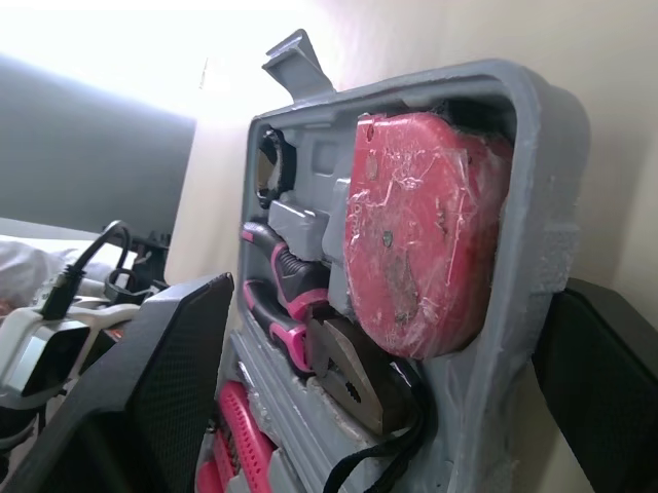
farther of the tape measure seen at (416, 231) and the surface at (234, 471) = surface at (234, 471)
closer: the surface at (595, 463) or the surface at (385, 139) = surface at (595, 463)
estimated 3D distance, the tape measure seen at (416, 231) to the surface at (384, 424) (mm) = 57
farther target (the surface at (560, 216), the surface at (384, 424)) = surface at (384, 424)
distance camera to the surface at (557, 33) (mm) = 98
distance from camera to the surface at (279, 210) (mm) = 194
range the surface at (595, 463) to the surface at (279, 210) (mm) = 154
